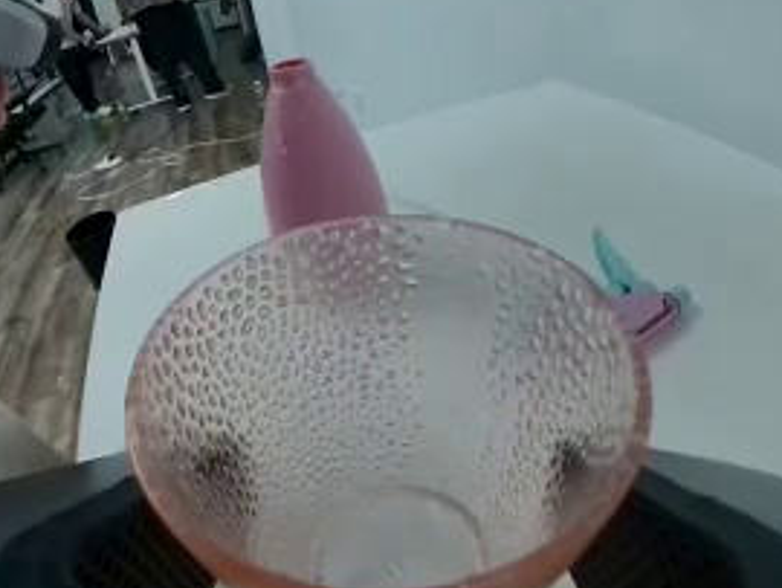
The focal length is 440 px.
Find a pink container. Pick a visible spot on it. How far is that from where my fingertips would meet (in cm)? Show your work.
Where the fingertips would meet: pixel (369, 437), depth ≈ 10.7 cm
Pink container: pixel (317, 163), depth ≈ 25.3 cm
Forward = object depth - fingertip depth = 25.3 - 10.7 = 14.6 cm
Right of the fingertips ≈ -4.0 cm
Down from the fingertips ≈ -9.3 cm
Total distance = √(forward² + right² + down²) = √(14.6² + (-4.0)² + (-9.3)²) = 17.8 cm
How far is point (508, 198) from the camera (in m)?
0.36
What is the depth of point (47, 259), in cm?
188.3
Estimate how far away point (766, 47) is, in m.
0.34
